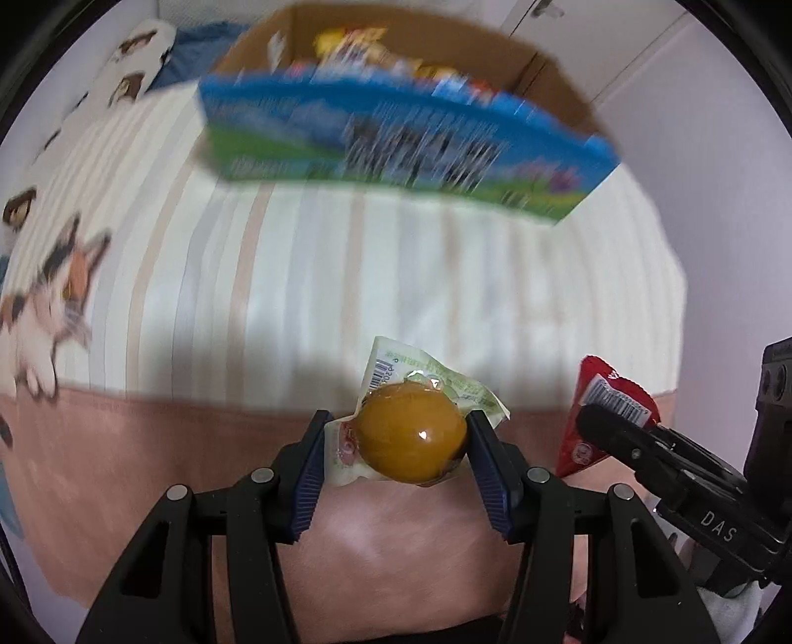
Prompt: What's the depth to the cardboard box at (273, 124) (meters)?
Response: about 0.171 meters

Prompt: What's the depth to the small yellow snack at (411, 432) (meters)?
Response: about 0.098 meters

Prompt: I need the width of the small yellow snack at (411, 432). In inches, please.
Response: about 1.6 inches

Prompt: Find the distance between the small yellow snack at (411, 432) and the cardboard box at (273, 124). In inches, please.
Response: about 9.0 inches

